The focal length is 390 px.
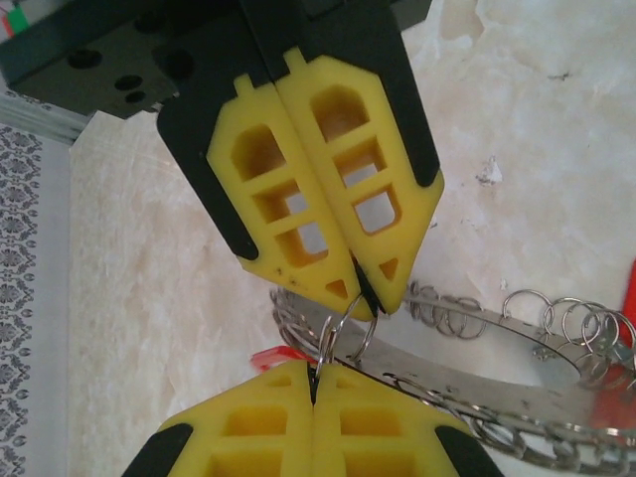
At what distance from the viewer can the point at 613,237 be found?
17.9 centimetres

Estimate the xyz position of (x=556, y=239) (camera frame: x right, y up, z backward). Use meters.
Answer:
(0.123, 0.001, -0.194)

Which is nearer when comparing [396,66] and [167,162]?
[396,66]

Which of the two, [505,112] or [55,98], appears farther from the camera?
[505,112]

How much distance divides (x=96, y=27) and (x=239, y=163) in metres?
0.036

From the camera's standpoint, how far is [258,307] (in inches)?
12.76

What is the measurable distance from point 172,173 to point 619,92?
412 mm

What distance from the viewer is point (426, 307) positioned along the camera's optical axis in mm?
231

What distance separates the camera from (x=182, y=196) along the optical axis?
43.4 cm

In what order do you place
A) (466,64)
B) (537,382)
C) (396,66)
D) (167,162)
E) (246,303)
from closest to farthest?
(396,66), (537,382), (466,64), (246,303), (167,162)

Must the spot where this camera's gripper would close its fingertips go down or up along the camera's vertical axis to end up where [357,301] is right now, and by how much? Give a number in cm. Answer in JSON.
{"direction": "up", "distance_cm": 2.0}

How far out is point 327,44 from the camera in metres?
0.074

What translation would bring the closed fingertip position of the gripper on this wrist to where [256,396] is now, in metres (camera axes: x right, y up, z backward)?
(-0.011, 0.005, 0.019)

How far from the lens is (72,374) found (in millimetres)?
542

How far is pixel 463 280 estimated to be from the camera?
8.68 inches

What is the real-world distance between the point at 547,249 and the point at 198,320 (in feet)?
0.979

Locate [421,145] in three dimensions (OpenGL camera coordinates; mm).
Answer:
(23, 20, -81)

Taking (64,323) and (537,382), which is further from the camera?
(64,323)

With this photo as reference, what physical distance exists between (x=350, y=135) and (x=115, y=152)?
1.949ft

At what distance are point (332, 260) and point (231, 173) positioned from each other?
1.19 inches

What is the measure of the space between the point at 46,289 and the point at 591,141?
0.715 m

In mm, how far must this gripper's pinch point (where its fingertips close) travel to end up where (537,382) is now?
149

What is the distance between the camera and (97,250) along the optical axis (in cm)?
55.8

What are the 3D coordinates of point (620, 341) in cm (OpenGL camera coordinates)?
(13.7, -4.4, -17.1)

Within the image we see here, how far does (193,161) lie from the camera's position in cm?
8.2

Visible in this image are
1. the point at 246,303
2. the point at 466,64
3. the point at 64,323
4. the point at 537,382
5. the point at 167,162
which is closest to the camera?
the point at 537,382

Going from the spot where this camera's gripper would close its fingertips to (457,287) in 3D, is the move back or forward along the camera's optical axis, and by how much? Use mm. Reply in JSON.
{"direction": "forward", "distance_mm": 128}
